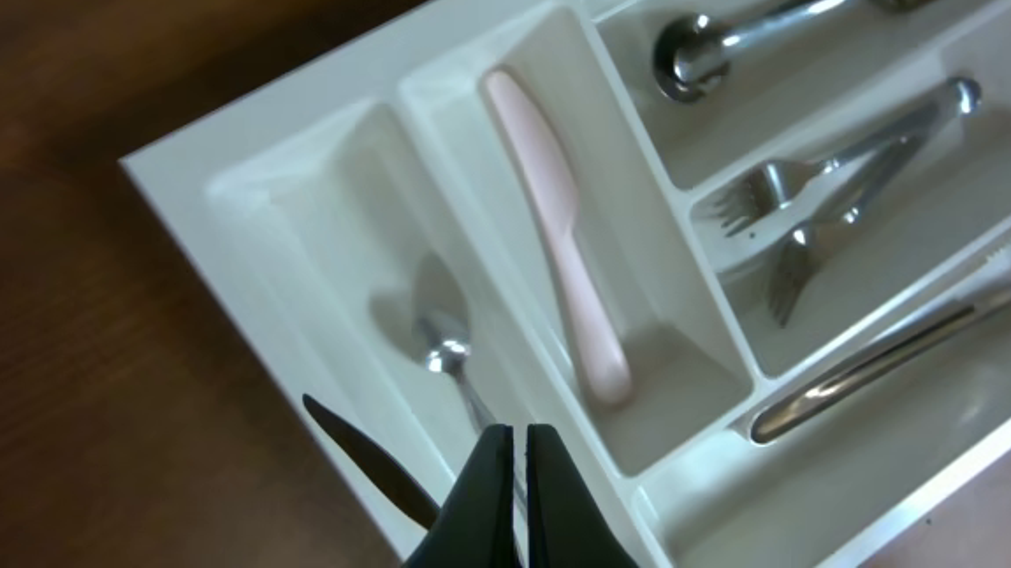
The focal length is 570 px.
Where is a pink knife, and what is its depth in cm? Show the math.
Position in the image: (542, 162)
Edge pixels: (510, 75), (619, 403)
Size in the image = sqrt((619 - 510)^2 + (403 - 75)^2) = 346 px
Physical size: about 17.1 cm
Distance = focal length * physical size / size in the image = 570 * 17.1 / 346 = 28.2 cm
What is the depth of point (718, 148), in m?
0.267
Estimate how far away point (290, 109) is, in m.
0.209
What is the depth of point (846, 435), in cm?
33.3
